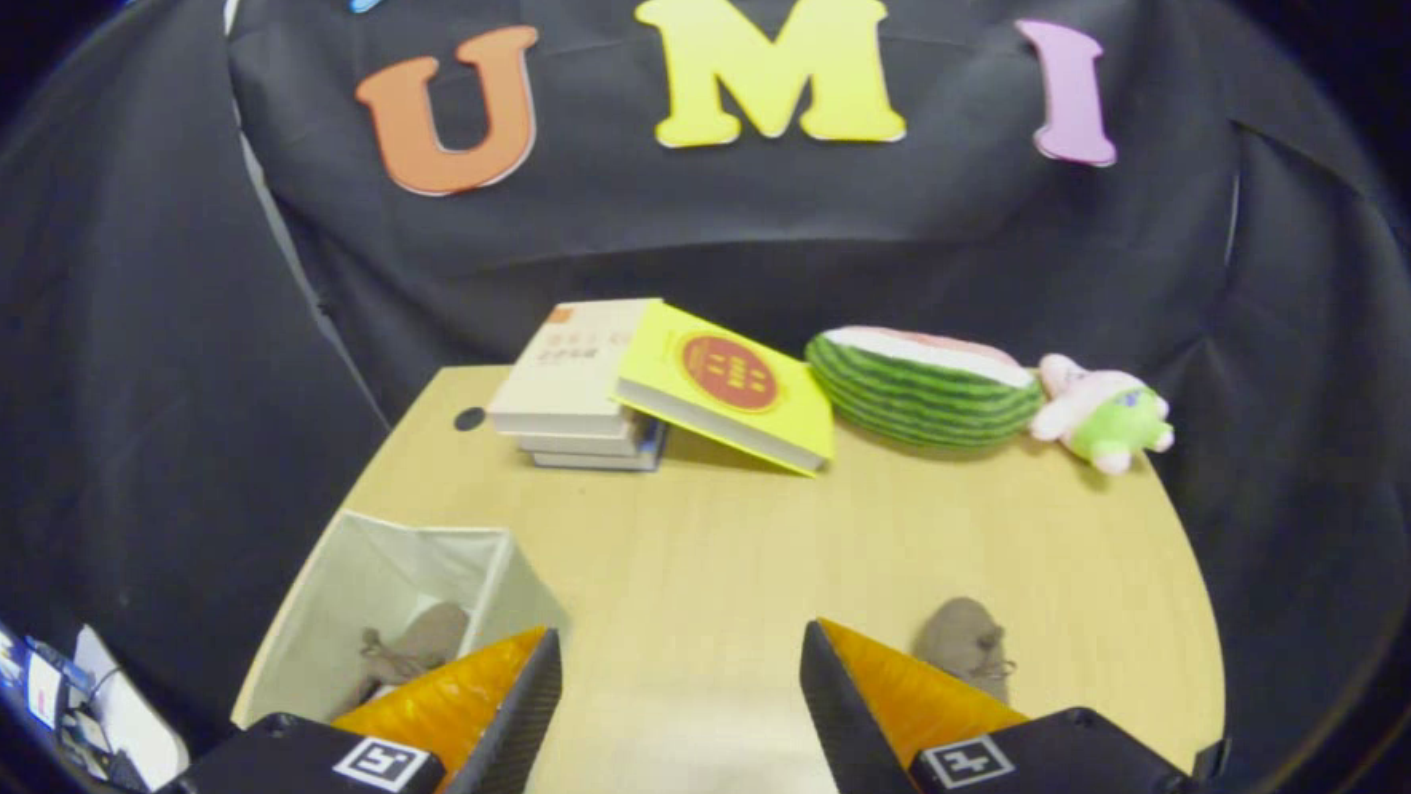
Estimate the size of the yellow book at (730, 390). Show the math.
Actual size: about 26.4 cm
Edge pixels: (628, 346), (832, 434)
Apparent size = sqrt((832 - 628)^2 + (434 - 346)^2) = 222 px
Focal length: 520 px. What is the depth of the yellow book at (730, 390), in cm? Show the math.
Distance = focal length * actual size / apparent size = 520 * 26.4 / 222 = 61.8 cm
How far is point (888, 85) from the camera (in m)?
0.509
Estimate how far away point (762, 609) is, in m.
0.466
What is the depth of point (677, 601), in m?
0.487
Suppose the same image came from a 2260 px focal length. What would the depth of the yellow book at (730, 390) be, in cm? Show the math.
Distance = focal length * actual size / apparent size = 2260 * 26.4 / 222 = 268.8 cm
